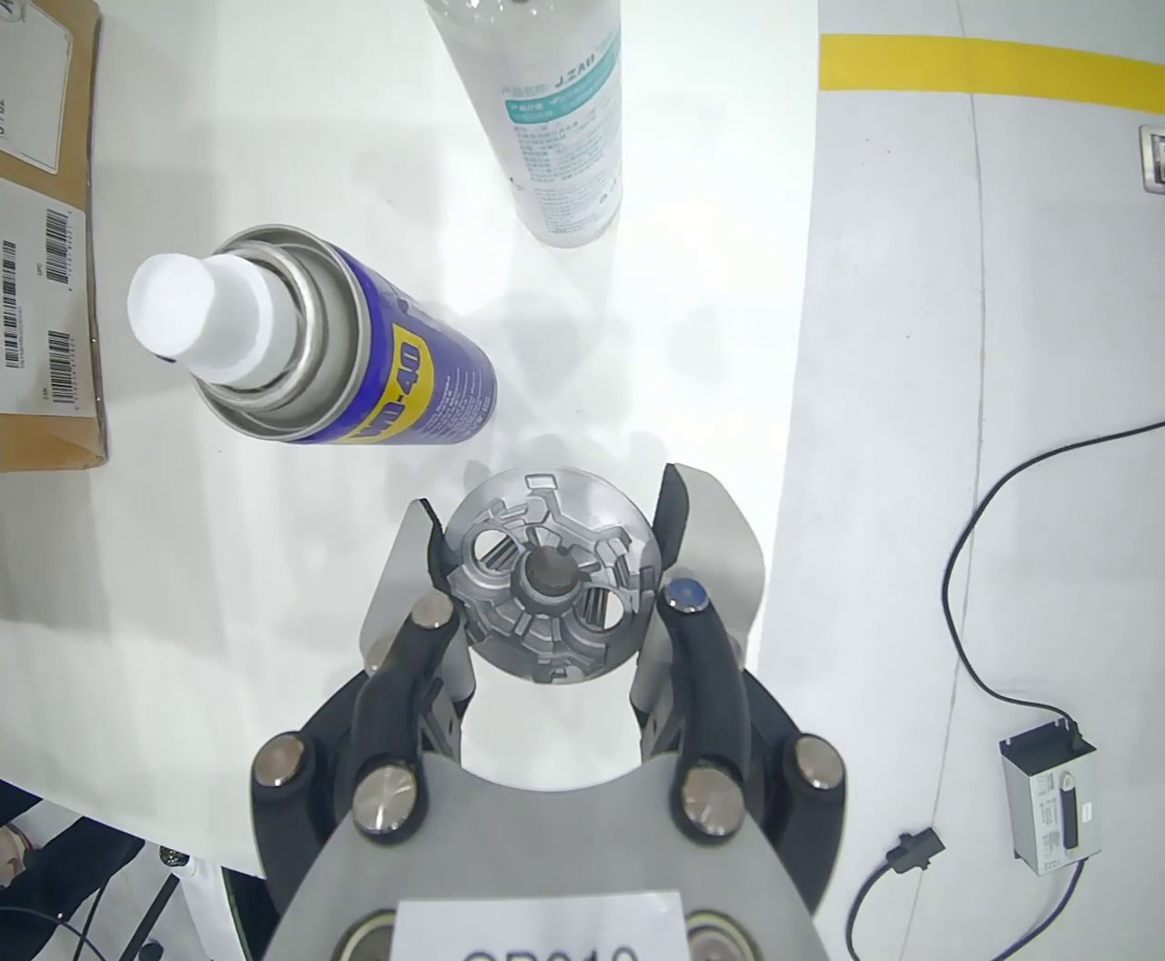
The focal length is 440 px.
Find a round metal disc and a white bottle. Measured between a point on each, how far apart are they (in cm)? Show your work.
Round metal disc: pixel (551, 588), depth ≈ 10.3 cm
White bottle: pixel (558, 138), depth ≈ 10.3 cm
Difference in the image plane ≈ 11.0 cm
Depth difference = 10.3 − 10.3 = 0.0 cm
Distance = √(difference in the image plane² + depth difference²) = √(11.0² + 0.0²) = 11.0 cm
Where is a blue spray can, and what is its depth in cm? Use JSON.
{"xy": [365, 365], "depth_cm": 9.1}
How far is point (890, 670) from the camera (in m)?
0.699
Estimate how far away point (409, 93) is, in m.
0.167
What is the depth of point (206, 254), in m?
0.187
